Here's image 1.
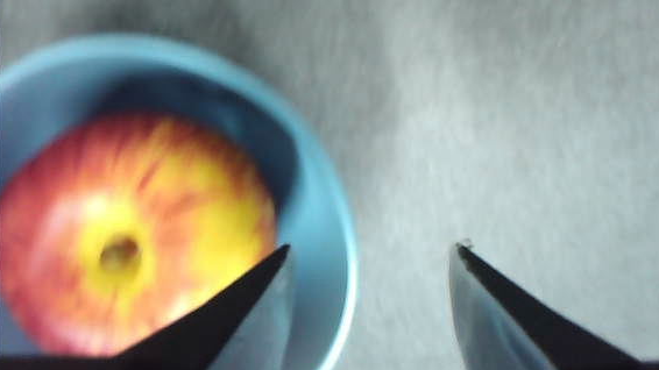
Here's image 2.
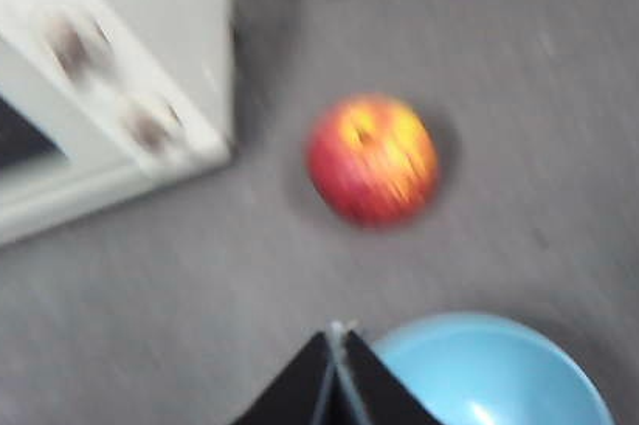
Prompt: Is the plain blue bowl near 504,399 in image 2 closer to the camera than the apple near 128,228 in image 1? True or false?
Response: false

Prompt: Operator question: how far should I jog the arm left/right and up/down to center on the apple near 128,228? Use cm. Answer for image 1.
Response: left: 6.5; up: 0.5

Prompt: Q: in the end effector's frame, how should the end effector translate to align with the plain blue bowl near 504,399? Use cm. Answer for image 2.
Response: right: 7.9; down: 12.9

